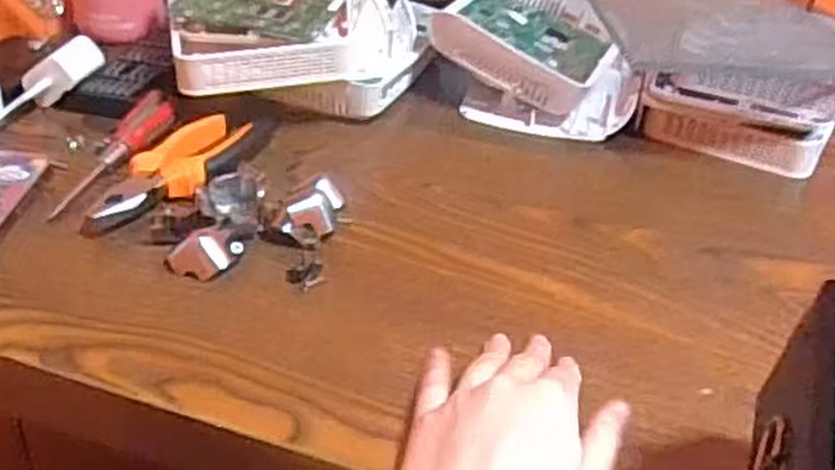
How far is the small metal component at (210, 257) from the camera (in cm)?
46.2
